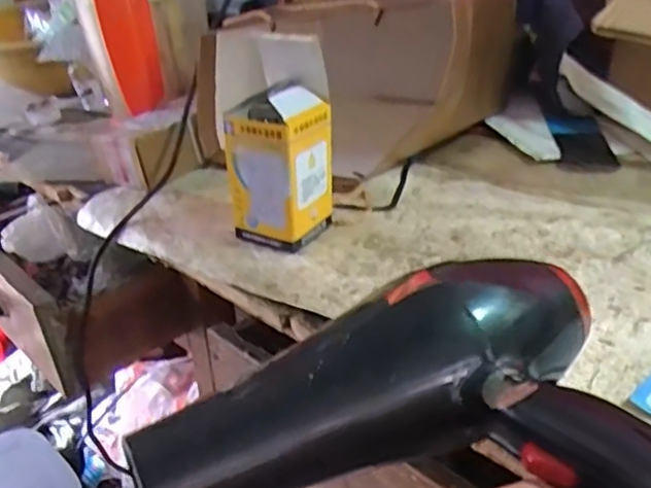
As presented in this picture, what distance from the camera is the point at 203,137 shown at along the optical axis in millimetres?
750

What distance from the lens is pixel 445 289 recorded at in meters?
0.310

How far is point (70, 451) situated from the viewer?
1.285 meters

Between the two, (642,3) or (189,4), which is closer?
(642,3)

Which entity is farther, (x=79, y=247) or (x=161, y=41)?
(x=161, y=41)

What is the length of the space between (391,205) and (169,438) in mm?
422

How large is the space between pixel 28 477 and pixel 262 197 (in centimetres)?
80.6

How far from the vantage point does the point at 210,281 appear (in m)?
0.570

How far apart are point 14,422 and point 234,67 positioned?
93.3 cm

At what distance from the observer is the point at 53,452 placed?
113.2 centimetres

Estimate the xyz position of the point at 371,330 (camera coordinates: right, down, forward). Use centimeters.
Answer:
(2.1, 4.0, 30.1)

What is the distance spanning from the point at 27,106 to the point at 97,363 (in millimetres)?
484

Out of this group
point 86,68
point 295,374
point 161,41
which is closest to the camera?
point 295,374

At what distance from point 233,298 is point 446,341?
277 millimetres

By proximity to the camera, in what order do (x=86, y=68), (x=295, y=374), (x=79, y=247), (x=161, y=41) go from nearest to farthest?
(x=295, y=374) → (x=79, y=247) → (x=161, y=41) → (x=86, y=68)

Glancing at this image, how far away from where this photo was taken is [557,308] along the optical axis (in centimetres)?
34.4

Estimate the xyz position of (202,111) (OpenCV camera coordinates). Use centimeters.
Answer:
(-13.7, -14.7, 73.8)

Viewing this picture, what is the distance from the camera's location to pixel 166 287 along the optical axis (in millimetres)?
752

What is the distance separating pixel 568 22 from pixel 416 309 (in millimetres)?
527

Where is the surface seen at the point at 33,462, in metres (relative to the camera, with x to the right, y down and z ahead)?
(-0.491, 0.368, 1.114)

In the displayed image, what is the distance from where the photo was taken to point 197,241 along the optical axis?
604mm

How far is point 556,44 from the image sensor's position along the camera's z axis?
72.0cm

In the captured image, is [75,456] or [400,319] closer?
[400,319]
